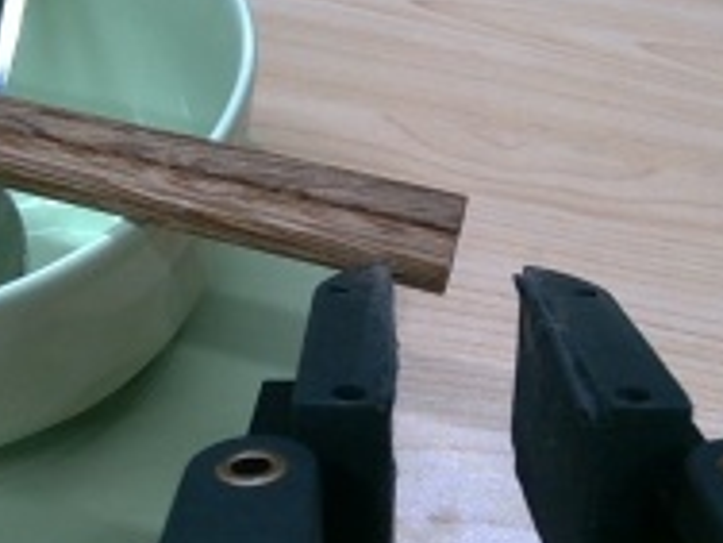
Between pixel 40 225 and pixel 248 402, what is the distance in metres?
0.067

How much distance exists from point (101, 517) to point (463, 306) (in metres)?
0.092

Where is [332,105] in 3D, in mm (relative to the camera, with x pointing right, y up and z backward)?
(-8, 48, -246)

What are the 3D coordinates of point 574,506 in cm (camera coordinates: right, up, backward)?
(2.1, -2.3, -8.0)

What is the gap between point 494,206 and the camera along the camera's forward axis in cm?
22.0

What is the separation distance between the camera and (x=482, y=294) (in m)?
0.200

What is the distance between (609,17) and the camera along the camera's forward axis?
282 millimetres

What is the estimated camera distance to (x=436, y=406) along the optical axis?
0.179m

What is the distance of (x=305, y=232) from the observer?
0.094 m

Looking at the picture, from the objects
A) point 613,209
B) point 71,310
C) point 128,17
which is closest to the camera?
point 71,310

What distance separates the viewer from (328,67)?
25.8 centimetres

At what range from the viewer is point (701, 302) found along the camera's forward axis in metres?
0.201

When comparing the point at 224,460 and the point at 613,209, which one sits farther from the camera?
the point at 613,209

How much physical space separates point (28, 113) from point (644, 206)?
0.548 feet

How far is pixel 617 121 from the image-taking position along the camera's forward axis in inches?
9.65

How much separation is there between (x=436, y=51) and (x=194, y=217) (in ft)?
0.609

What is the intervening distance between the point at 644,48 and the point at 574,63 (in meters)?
0.027

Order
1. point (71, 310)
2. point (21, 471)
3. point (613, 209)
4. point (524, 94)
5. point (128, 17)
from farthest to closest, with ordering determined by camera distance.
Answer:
point (524, 94) > point (613, 209) > point (128, 17) > point (21, 471) > point (71, 310)

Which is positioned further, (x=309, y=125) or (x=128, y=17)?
(x=309, y=125)

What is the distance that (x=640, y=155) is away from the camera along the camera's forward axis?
0.236m

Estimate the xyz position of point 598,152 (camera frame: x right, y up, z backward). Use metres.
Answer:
(0.067, 0.034, -0.236)

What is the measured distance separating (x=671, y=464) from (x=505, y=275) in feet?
0.432

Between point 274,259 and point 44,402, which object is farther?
point 274,259
